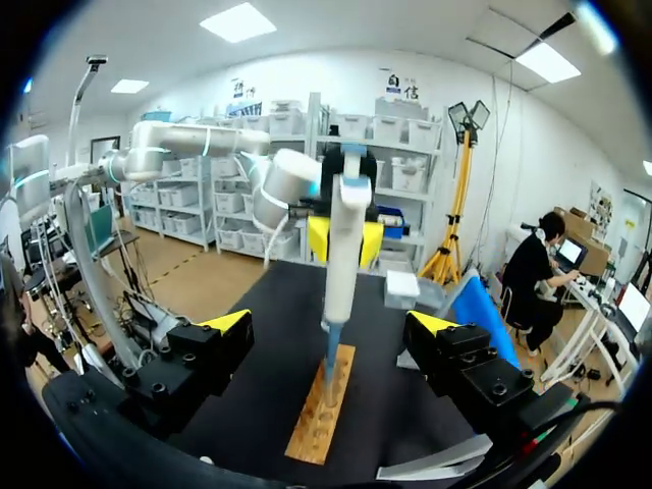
The camera is separated from point (288, 276) by 0.78 m.
Point (260, 208) appears at a camera distance of 0.42 m.
Seen from the camera, point (307, 250) lies at a depth of 2.19 m.
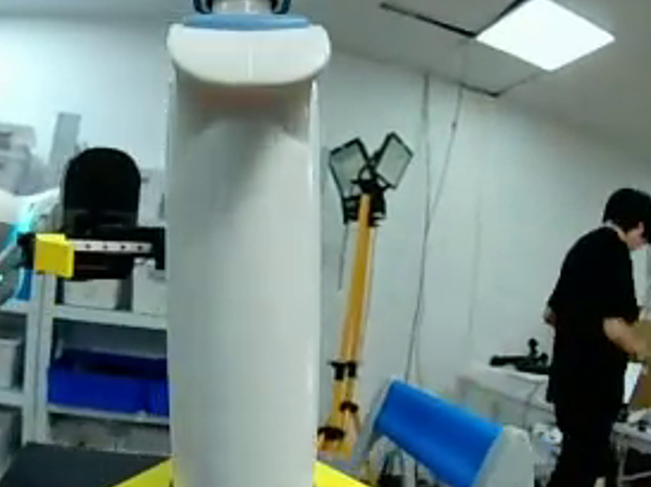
The camera is separated from point (1, 380) by 1.84 m.
Point (642, 77) appears at a camera distance of 2.65 m.
Seen from the camera, point (504, 445) lies at a depth of 0.37 m.
